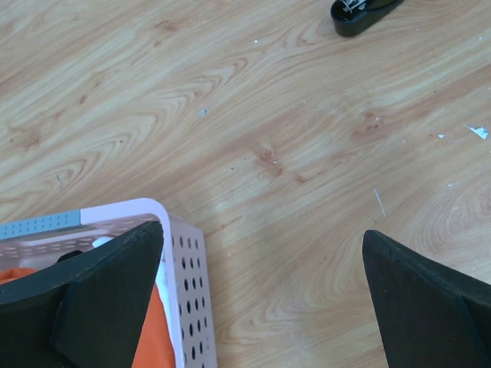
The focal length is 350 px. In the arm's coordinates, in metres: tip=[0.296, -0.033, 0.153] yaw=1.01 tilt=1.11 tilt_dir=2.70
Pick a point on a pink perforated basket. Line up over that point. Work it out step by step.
Pink perforated basket: at (33, 243)
Going straight down, the gripper lands at: (303, 252)
Offset right in the image ≈ -0.204 m
Offset up in the image ≈ 0.002 m
Image right, in the arm's axes = (cos(yaw), sin(yaw)) = (cos(1.01), sin(1.01)) = (0.532, 0.847)
Image up, in the arm's axes = (-sin(yaw), cos(yaw)) = (-0.847, 0.532)
Move = offset right × image right + offset up × image up = -0.204 × (0.532, 0.847) + 0.002 × (-0.847, 0.532) = (-0.110, -0.172) m
Goal = tip + move = (0.296, -0.033) + (-0.110, -0.172) = (0.186, -0.205) m
Length of the move = √((-0.110)² + (-0.172)²) = 0.204 m
Lined up already (within 0.02 m)? 0.204 ≥ 0.02, so no
